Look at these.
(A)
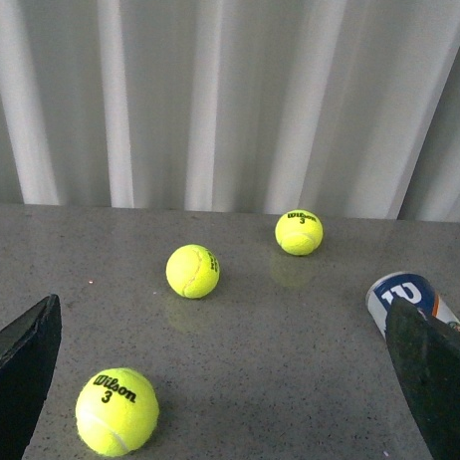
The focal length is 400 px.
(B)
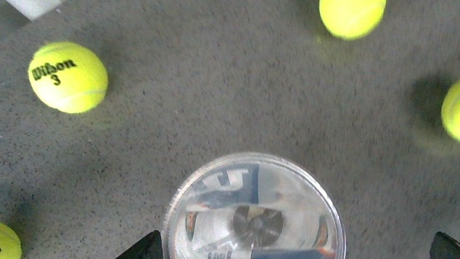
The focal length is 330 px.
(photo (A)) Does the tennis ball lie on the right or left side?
left
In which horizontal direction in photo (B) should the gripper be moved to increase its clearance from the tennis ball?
right
